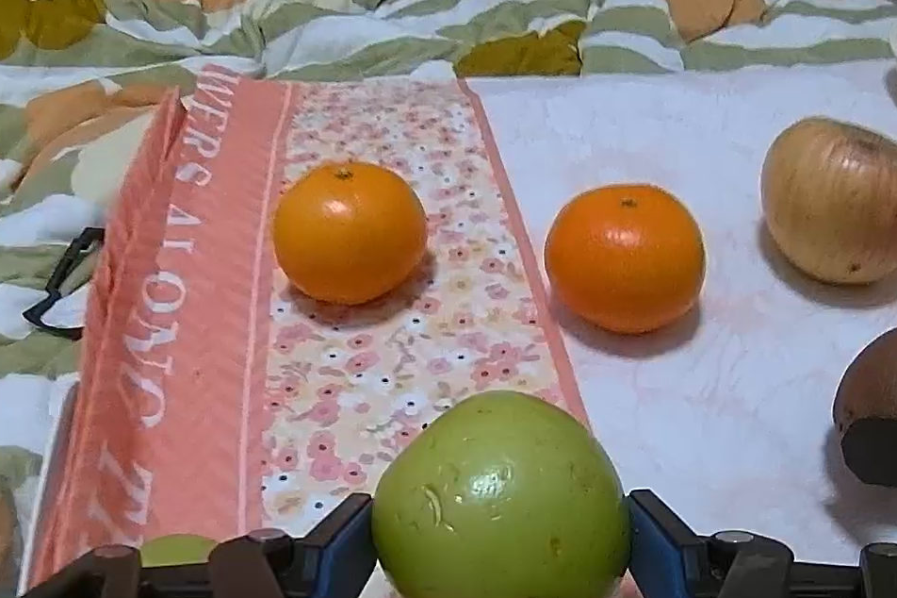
the orange fruit at pixel 622,246 measured width ... 56 millimetres
farther object (the green apple at pixel 501,526 | the orange fruit at pixel 622,246) ... the orange fruit
